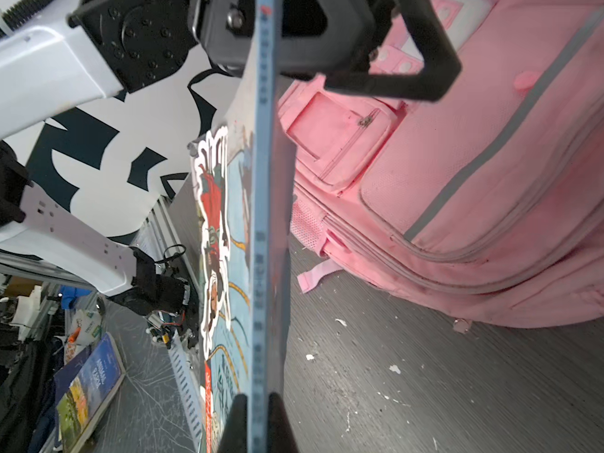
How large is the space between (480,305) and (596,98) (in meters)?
0.156

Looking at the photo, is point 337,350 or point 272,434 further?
point 337,350

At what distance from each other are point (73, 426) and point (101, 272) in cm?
47.1

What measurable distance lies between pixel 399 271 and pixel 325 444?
0.670ft

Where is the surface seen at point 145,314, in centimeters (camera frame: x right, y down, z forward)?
(-27.7, 14.5, 50.8)

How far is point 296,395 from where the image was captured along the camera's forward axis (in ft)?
1.287

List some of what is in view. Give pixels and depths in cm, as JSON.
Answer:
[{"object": "student bag", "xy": [527, 144], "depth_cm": 26.9}]

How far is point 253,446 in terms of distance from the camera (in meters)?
0.067

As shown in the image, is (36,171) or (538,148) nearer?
(538,148)

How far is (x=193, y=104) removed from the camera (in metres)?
0.709

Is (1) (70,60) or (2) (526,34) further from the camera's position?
(2) (526,34)

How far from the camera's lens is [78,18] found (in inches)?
7.27

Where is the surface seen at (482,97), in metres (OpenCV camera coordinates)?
(0.158, -0.109, 0.308)

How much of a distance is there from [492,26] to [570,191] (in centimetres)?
17.2

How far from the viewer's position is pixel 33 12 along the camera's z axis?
0.200m

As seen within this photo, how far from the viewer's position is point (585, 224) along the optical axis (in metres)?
0.245

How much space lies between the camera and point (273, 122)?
2.55 inches

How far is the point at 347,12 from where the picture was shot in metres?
0.104
